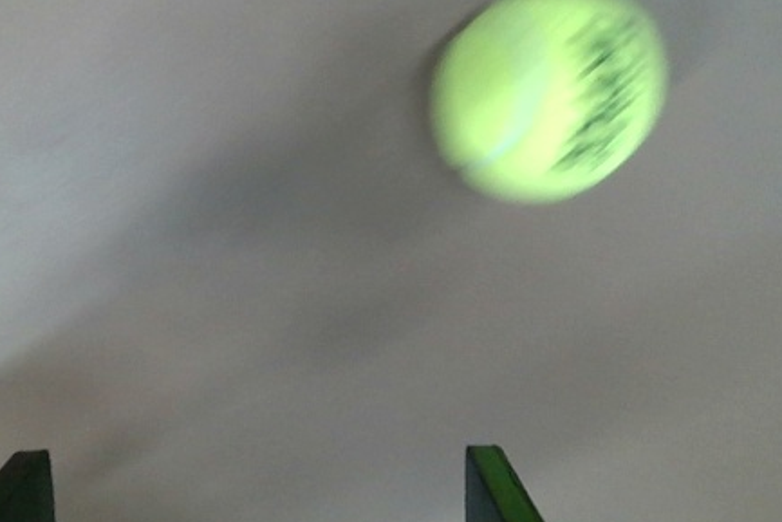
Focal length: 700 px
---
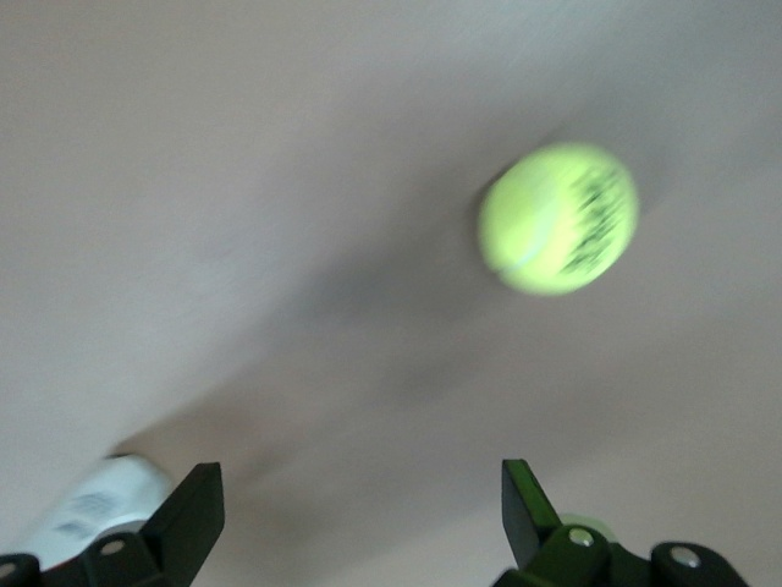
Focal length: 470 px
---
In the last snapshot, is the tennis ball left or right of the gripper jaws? right
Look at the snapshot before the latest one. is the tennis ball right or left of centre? right
